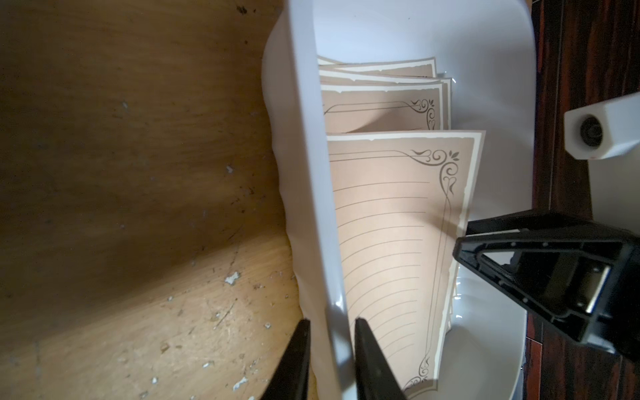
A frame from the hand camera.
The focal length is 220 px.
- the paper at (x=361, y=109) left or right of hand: Right.
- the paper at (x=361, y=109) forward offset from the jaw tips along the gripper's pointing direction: 10.4 centimetres.
